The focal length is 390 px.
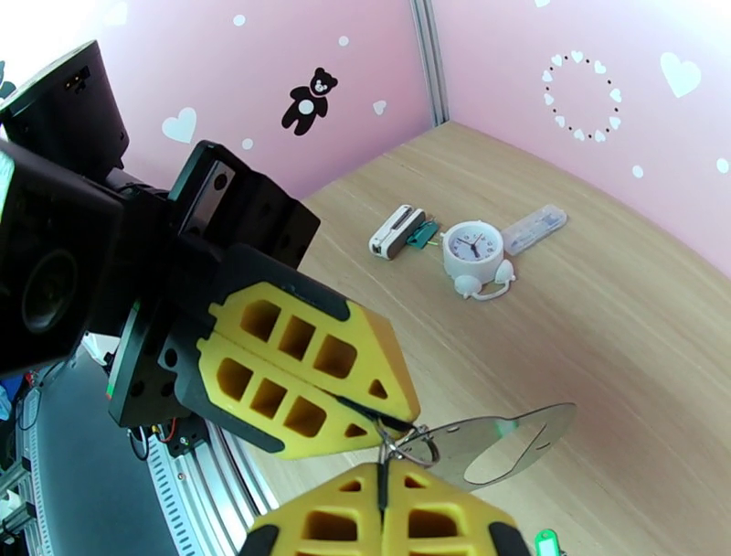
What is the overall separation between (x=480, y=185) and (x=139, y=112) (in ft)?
2.089

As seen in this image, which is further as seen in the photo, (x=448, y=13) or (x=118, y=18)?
(x=448, y=13)

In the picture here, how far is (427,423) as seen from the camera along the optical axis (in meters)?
0.407

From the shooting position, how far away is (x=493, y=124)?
76.4 cm

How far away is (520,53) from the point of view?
58.3cm

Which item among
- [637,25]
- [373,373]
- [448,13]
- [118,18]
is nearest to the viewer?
[373,373]

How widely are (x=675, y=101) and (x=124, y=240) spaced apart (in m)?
0.637

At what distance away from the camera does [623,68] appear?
0.419 meters

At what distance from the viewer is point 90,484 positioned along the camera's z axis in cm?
40.1

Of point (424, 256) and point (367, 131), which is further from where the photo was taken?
point (367, 131)

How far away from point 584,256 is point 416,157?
15.92 inches

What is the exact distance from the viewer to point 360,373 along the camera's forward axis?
10.4 centimetres

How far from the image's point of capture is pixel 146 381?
110mm

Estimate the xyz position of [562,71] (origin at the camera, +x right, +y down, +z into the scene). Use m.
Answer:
(0.320, -0.377, 0.530)

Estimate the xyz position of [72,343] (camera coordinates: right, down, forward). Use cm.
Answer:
(-7.2, 1.3, 6.6)

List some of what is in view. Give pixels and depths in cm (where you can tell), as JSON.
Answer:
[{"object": "thin shiny plate", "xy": [512, 443]}, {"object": "round white clock", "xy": [473, 249], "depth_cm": 52.1}, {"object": "clear plastic stick", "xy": [535, 227]}, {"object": "rings", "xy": [405, 445]}, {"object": "green key", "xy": [546, 541], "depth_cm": 28.6}, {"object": "small white-and-green block", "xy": [398, 231], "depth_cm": 57.9}]

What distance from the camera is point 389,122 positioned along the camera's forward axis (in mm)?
841

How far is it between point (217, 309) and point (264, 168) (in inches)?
27.65
